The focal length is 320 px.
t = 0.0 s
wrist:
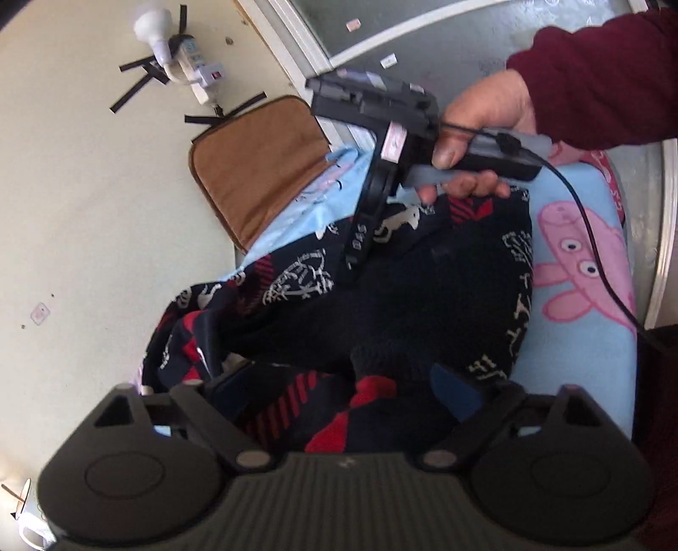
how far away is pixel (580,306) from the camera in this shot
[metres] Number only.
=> 0.188
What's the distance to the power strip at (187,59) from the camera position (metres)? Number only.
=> 0.428
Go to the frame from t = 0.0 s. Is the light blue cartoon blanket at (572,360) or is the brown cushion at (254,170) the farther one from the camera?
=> brown cushion
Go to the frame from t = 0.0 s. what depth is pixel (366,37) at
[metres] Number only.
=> 0.530
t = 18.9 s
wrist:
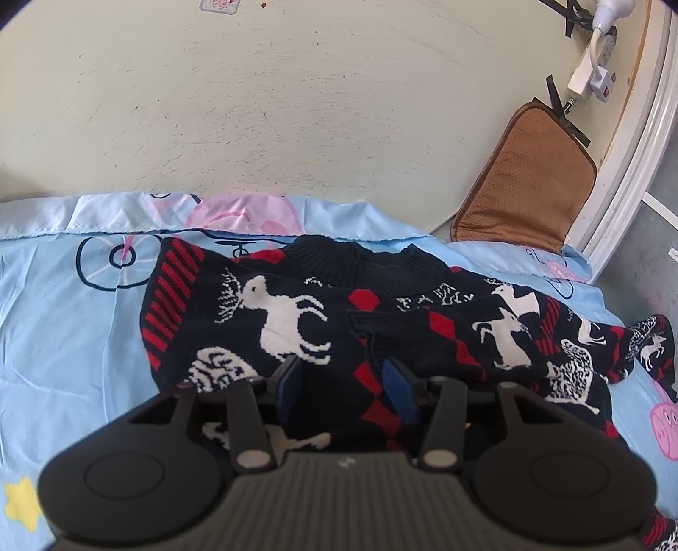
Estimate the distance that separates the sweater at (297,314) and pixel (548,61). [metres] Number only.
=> 0.495
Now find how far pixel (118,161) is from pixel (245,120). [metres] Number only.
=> 0.135
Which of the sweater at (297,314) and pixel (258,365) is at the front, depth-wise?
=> pixel (258,365)
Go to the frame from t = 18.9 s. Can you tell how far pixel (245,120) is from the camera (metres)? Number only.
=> 0.261
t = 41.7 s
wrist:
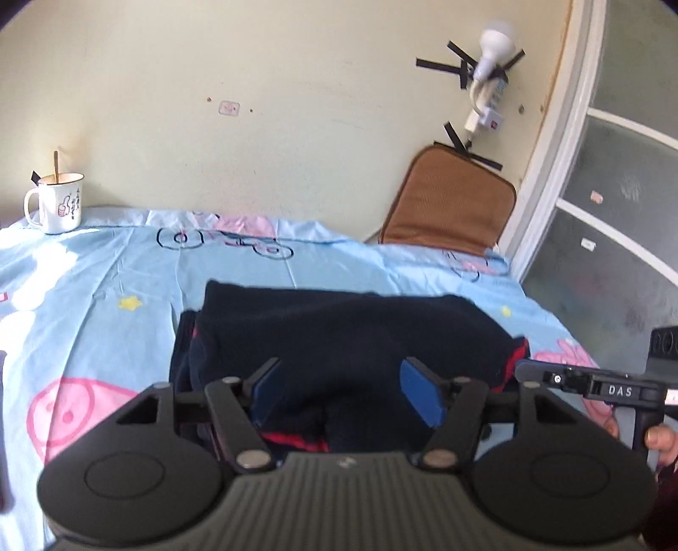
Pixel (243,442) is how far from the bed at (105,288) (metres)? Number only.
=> 0.344
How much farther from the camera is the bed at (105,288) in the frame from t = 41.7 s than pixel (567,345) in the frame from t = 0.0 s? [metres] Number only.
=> 0.116
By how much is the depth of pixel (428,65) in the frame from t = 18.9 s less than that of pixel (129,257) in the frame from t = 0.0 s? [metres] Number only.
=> 0.161
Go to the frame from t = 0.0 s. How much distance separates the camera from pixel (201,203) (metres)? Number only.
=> 0.533
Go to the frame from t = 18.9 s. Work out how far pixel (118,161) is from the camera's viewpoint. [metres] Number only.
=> 0.230
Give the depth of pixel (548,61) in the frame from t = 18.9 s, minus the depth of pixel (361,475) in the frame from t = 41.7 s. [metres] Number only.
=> 0.244
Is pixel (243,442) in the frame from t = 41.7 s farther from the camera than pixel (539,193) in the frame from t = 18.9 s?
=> no
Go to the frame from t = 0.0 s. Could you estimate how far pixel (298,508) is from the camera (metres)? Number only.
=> 0.045
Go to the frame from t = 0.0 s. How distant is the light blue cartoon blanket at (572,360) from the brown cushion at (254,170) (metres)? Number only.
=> 0.616
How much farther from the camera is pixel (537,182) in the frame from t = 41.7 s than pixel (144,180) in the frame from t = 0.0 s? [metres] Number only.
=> 0.268
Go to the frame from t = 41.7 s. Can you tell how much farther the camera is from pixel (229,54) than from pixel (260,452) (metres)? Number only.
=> 0.331
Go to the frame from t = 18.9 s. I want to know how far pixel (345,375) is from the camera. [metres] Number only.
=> 0.167
